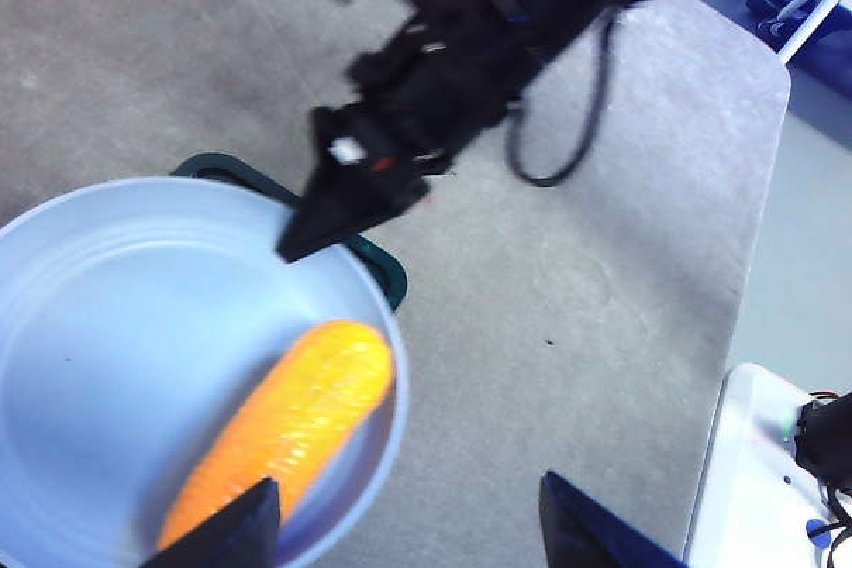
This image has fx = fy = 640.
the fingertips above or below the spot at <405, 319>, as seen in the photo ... Below
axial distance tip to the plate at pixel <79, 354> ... 7.4 in
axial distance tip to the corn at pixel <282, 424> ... 6.0 in
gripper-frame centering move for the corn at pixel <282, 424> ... 2.3 in to the left / 2.6 in down
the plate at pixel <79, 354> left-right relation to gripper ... Left
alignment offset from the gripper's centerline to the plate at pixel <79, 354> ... 6.5 in to the left / 1.9 in down
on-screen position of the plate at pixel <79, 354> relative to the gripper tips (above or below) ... Above
